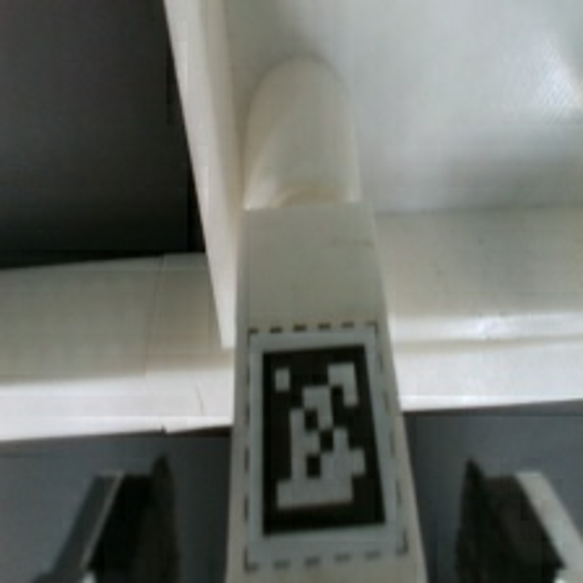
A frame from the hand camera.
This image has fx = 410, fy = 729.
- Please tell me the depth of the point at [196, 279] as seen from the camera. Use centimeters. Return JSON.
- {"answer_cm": 15.5}
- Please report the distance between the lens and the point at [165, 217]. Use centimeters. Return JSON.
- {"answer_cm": 15.0}
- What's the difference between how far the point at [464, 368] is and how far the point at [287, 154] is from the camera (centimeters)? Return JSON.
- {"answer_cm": 3.1}
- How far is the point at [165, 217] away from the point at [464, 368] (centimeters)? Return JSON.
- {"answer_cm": 11.0}
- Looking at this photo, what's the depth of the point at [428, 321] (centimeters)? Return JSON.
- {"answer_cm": 13.2}
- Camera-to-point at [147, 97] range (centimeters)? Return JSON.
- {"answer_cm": 12.8}
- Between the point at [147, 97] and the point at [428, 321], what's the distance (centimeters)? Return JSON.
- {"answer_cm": 9.7}
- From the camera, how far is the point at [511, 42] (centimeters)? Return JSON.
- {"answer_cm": 11.8}
